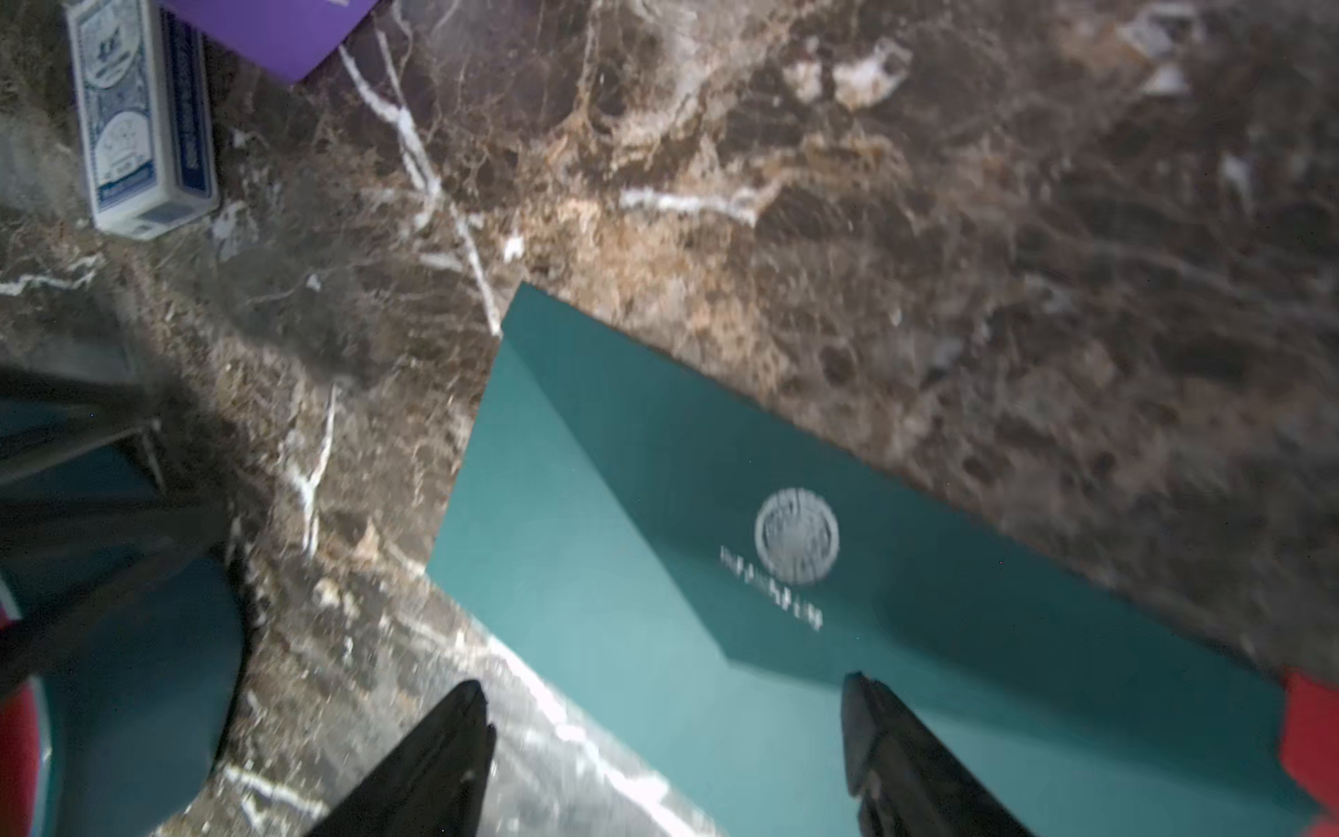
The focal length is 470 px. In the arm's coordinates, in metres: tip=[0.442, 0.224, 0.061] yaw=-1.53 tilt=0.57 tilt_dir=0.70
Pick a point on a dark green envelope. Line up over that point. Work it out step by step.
Dark green envelope: at (621, 498)
Spot straight below the gripper: (719, 618)
Offset right in the picture: about -0.031 m
Offset up in the picture: about 0.030 m
Picture right, in the arm's axes = (cos(yaw), sin(yaw)) = (cos(-1.53), sin(-1.53)) = (0.041, -0.999)
Picture up, in the arm's axes = (-sin(yaw), cos(yaw)) = (0.999, 0.041)
Move = offset right * picture right + offset up * picture up = -0.031 * (0.041, -0.999) + 0.030 * (0.999, 0.041) = (0.029, 0.032) m
New position = tip + move = (0.442, 0.224) + (0.029, 0.032) = (0.471, 0.256) m
Distance to move = sqrt(0.029^2 + 0.032^2) = 0.043 m
Lined up to begin with (within 0.02 m)? 0.043 >= 0.02, so no
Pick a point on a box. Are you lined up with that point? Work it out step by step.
Box: at (146, 141)
Spot straight below the gripper: (719, 618)
Offset right in the picture: about -0.242 m
Offset up in the picture: about 0.161 m
Picture right, in the arm's axes = (cos(yaw), sin(yaw)) = (cos(-1.53), sin(-1.53)) = (0.041, -0.999)
Picture up, in the arm's axes = (-sin(yaw), cos(yaw)) = (0.999, 0.041)
Move = offset right * picture right + offset up * picture up = -0.242 * (0.041, -0.999) + 0.161 * (0.999, 0.041) = (0.151, 0.248) m
New position = tip + move = (0.442, 0.224) + (0.151, 0.248) = (0.593, 0.472) m
Distance to move = sqrt(0.151^2 + 0.248^2) = 0.290 m
Lined up (within 0.02 m)? 0.290 >= 0.02, so no
